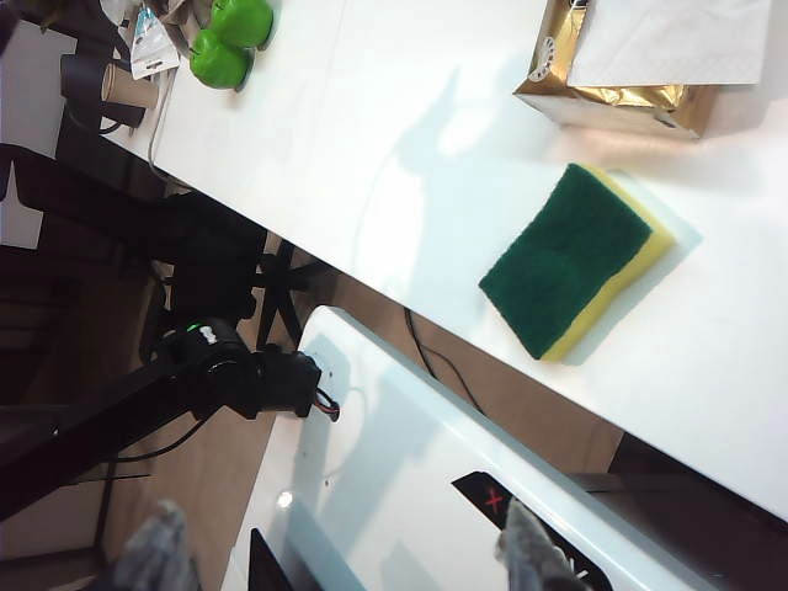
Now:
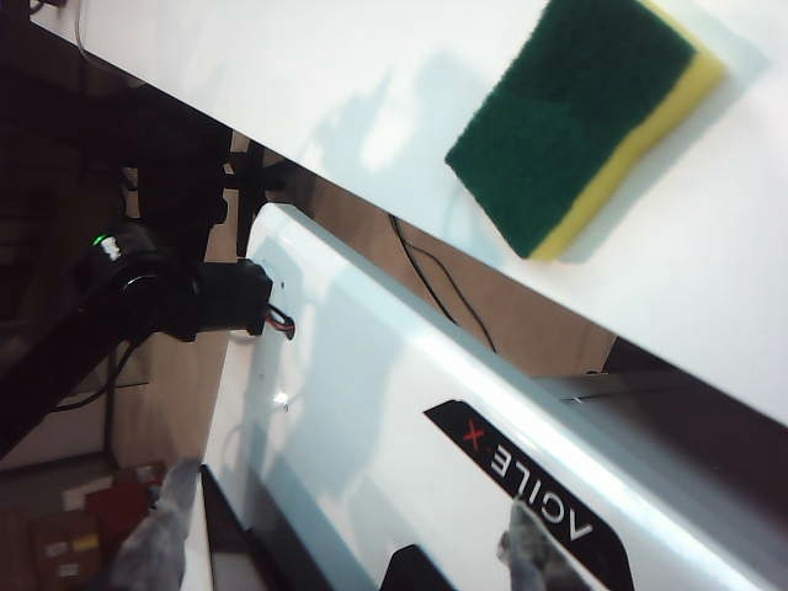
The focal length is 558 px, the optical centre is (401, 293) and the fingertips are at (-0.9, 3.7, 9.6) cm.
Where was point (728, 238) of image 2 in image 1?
[682, 352]
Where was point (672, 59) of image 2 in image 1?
[639, 231]
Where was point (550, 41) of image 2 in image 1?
[556, 213]
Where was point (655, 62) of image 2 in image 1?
[627, 233]
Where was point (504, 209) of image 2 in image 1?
[521, 323]
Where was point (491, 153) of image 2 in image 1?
[513, 282]
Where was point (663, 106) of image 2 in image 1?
[633, 260]
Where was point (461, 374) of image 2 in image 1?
[485, 451]
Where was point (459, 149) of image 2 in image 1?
[489, 278]
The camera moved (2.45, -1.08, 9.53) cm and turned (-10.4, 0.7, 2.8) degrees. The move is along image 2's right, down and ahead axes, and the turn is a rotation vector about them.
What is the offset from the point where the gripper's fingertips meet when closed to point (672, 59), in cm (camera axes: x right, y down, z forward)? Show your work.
Same point in image 1: (639, 231)
Lens distortion: small
With the camera's turn undone = (639, 231) rotated by (10.4, -0.7, -2.8) degrees = (634, 114)
Disparity in y = 114 - 59 = 55 px
Pixels from centre = 114 - 293 = -179 px
Depth = (focal length * move down - pixels from centre * move ahead) / disparity = (558 * (-1.08) - (-179) * 9.53) / 55 = (-602.64 - (-1705.87)) / 55 = 1103.23 / 55 = 20.1 cm
Right of the camera = (x - centre x) * depth / focal length = (672 - 401) * 20.1 / 558 = 9.8 cm
Down from the camera = (y - centre y) * depth / focal length = (59 - 293) * 20.1 / 558 = -8.4 cm
From the fingertips = (right, down, depth) - fingertips = (9.8, -8.4, 20.1) - (-0.9, 3.7, 9.6) = (10.7, -12.1, 10.5) cm
Between the fingers? no
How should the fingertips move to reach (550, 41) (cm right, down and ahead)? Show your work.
Same point in image 1: (556, 213)
Lens distortion: small
With the camera's turn undone = (556, 213) rotated by (10.4, -0.7, -2.8) degrees = (549, 98)
Disparity in y = 98 - 41 = 57 px
Pixels from centre = 98 - 293 = -195 px
Depth = (focal length * move down - pixels from centre * move ahead) / disparity = (558 * (-1.08) - (-195) * 9.53) / 57 = (-602.64 - (-1858.35)) / 57 = 1255.71 / 57 = 22.0 cm
Right of the camera = (x - centre x) * depth / focal length = (550 - 401) * 22.0 / 558 = 5.9 cm
Down from the camera = (y - centre y) * depth / focal length = (41 - 293) * 22.0 / 558 = -9.9 cm
From the fingertips = (right, down, depth) - fingertips = (5.9, -9.9, 22.0) - (-0.9, 3.7, 9.6) = (6.8, -13.6, 12.4) cm
Between the fingers? no
